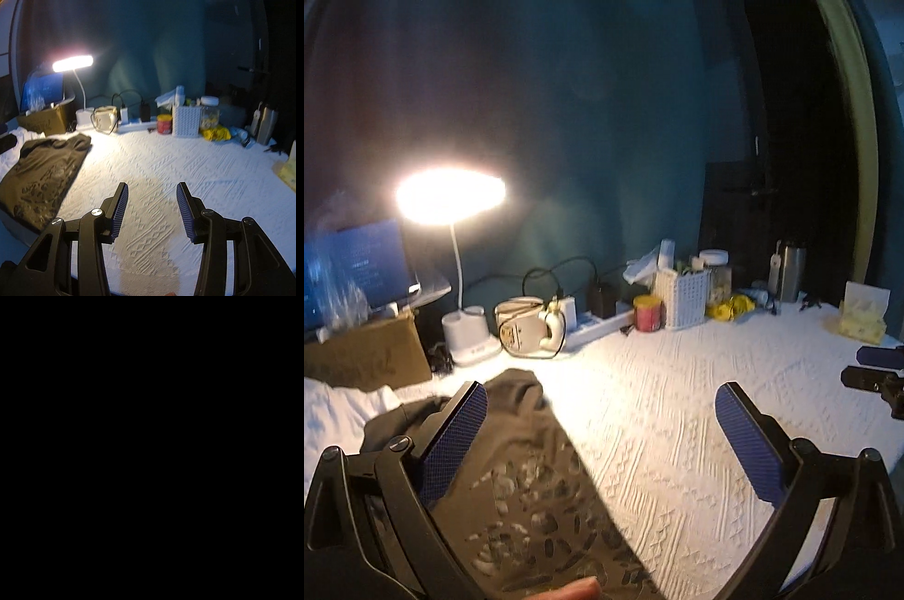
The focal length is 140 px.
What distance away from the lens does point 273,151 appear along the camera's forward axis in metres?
0.366

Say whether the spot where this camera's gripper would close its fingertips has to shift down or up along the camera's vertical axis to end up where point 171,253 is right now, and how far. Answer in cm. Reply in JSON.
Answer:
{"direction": "down", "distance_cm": 13.4}

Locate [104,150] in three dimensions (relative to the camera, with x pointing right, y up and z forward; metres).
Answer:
(-0.142, -0.009, 0.440)

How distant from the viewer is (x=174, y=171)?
35.0 cm

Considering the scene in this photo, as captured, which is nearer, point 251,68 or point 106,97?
point 251,68

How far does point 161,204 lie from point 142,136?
29.0 centimetres

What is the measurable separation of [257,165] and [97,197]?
444 millimetres

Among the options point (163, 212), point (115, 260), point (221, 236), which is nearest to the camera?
point (221, 236)

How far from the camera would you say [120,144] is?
1.544 ft

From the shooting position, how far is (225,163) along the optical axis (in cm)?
35.4

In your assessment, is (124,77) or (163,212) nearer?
(163,212)

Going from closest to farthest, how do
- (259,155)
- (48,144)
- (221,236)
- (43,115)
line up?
(221,236) → (259,155) → (48,144) → (43,115)

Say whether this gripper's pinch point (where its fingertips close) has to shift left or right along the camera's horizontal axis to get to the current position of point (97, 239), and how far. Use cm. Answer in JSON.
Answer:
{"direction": "left", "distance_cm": 3.1}

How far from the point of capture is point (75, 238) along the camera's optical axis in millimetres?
62

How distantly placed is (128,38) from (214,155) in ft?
1.591

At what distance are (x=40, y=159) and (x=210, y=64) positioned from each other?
745 millimetres

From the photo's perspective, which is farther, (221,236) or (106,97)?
(106,97)

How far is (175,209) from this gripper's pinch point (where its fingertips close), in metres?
0.157

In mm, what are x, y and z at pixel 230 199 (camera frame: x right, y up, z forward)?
(178, -112, 252)

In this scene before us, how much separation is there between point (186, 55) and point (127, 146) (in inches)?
14.41

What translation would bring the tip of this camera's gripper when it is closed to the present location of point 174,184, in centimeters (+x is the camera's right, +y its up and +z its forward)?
(5.5, -4.6, 18.2)

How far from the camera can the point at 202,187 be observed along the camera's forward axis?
29.5 centimetres

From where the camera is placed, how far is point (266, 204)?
0.214 m

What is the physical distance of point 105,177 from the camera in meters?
0.337

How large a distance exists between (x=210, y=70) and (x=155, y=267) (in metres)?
0.685

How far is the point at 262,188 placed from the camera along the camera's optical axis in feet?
0.837

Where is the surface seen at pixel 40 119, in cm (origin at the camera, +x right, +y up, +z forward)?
(-46.8, 12.2, 47.0)
